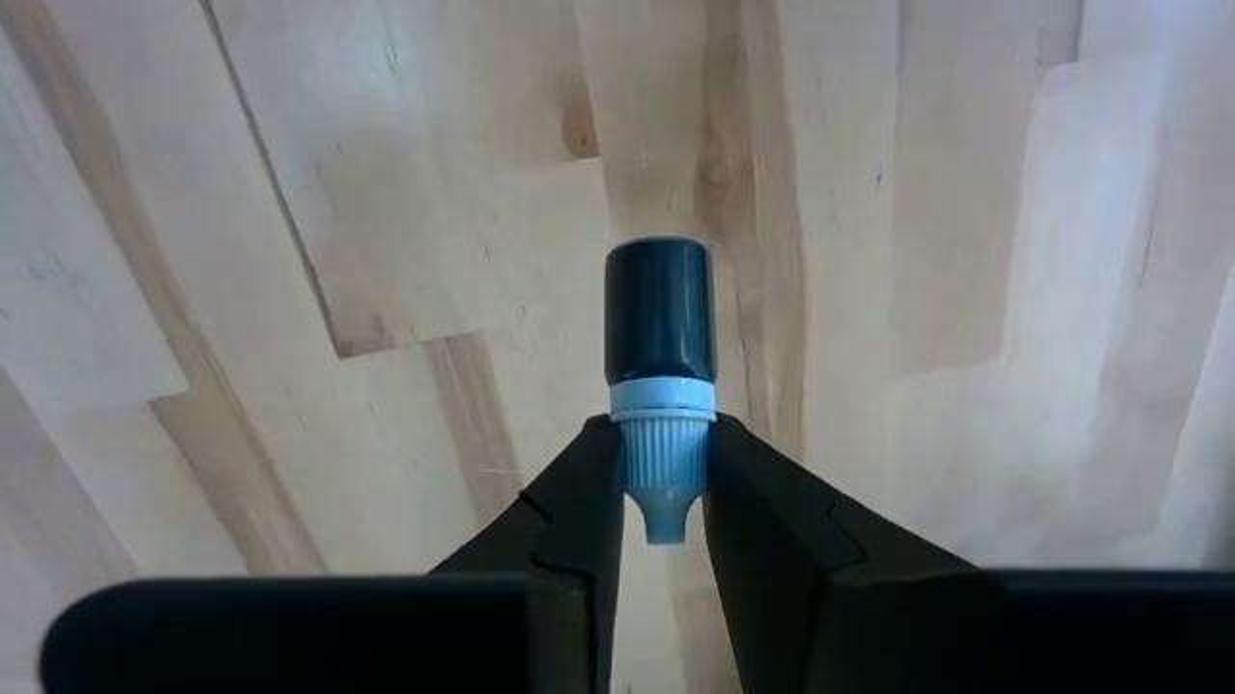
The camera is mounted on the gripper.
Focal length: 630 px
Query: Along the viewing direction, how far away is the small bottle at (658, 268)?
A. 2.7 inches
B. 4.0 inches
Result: B.
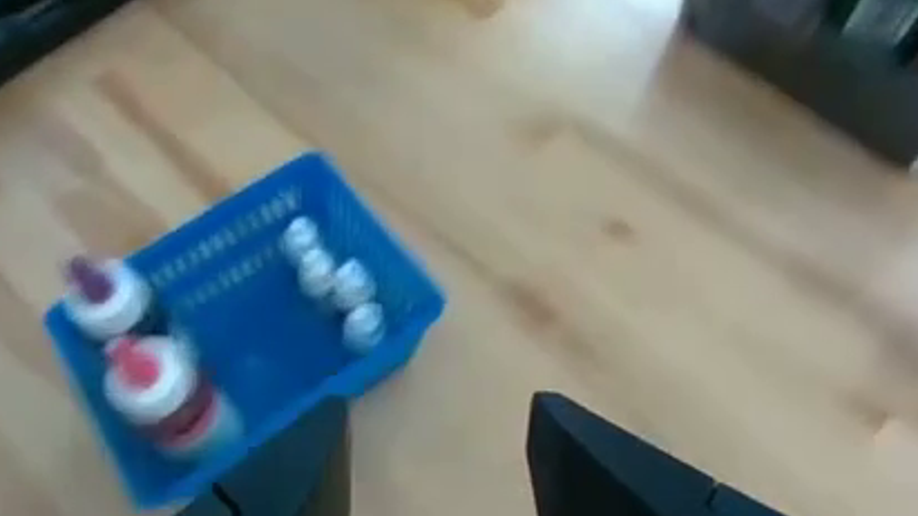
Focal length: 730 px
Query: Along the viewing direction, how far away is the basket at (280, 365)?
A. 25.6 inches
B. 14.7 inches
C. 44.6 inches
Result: B.
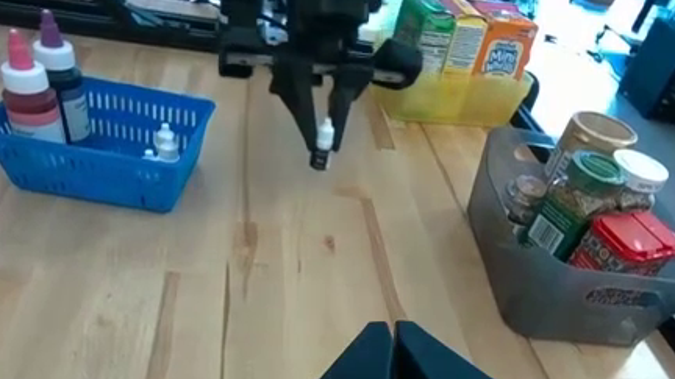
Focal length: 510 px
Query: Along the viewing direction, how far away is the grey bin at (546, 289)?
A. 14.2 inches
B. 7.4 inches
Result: A.
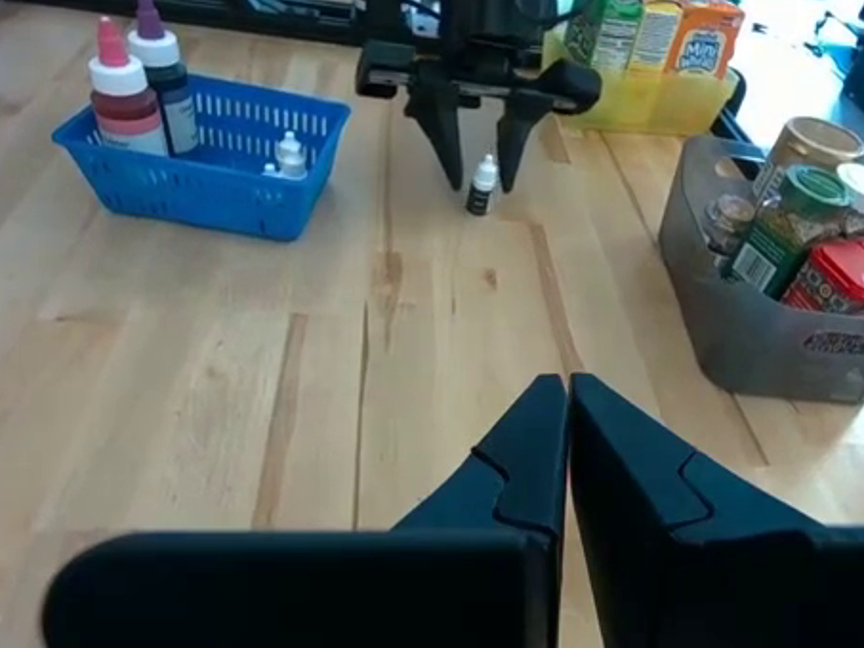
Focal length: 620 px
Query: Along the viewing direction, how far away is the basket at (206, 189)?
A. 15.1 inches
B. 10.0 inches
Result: A.
